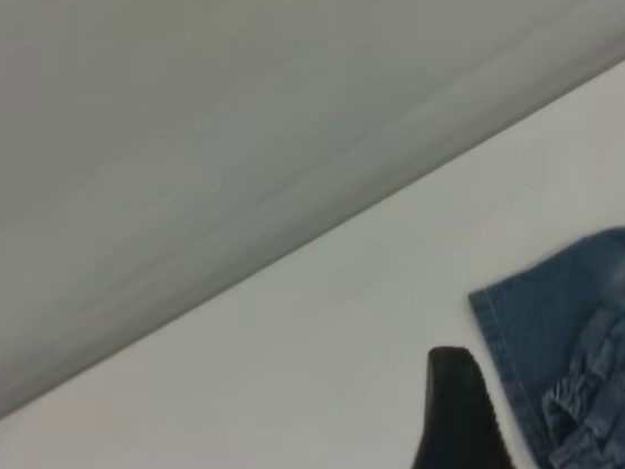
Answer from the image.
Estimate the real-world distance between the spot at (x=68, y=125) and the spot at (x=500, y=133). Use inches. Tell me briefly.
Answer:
They're about 18.2 inches apart.
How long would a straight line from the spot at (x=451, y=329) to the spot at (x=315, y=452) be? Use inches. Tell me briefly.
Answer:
That's roughly 7.0 inches.
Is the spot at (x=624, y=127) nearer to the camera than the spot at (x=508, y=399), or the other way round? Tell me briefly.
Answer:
The spot at (x=508, y=399) is in front.
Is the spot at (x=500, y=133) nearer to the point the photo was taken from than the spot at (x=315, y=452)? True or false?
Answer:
false
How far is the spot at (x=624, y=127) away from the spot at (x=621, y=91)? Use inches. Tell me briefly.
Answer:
Around 2.1 inches.
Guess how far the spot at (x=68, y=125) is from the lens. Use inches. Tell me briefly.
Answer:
Around 23.2 inches.
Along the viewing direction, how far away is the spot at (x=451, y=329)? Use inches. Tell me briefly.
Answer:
About 26.5 inches from the camera.
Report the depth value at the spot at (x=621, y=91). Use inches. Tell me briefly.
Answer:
Roughly 30.2 inches.
